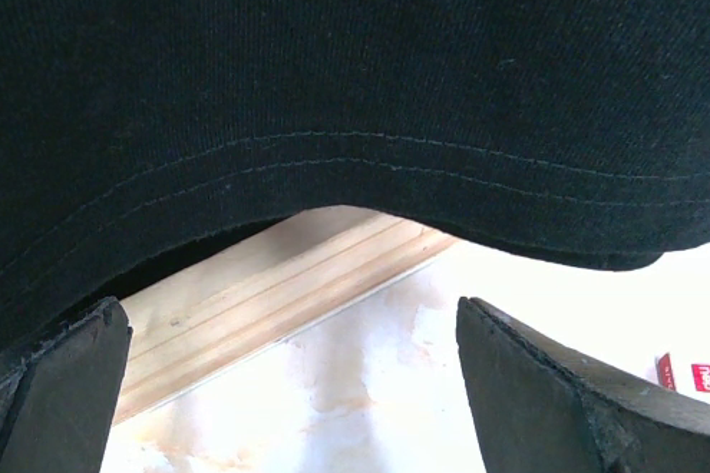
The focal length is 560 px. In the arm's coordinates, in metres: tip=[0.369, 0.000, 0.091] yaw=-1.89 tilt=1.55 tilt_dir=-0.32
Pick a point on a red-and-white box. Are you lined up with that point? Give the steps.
Red-and-white box: at (706, 381)
Where the gripper would land if lowered straight down: (320, 421)
Gap right in the picture ≈ 0.133 m
Gap up in the picture ≈ 0.003 m
Picture right, in the arm's axes = (cos(yaw), sin(yaw)) = (cos(-1.89), sin(-1.89)) = (-0.314, -0.949)
Picture up, in the arm's axes = (-sin(yaw), cos(yaw)) = (0.949, -0.314)
Move = gap right × picture right + gap up × picture up = 0.133 × (-0.314, -0.949) + 0.003 × (0.949, -0.314) = (-0.039, -0.127) m
Target = tip + move = (0.369, 0.000) + (-0.039, -0.127) = (0.330, -0.127) m
Distance to move = √((-0.039)² + (-0.127)²) = 0.133 m
Lined up (within 0.02 m)? 0.133 ≥ 0.02, so no
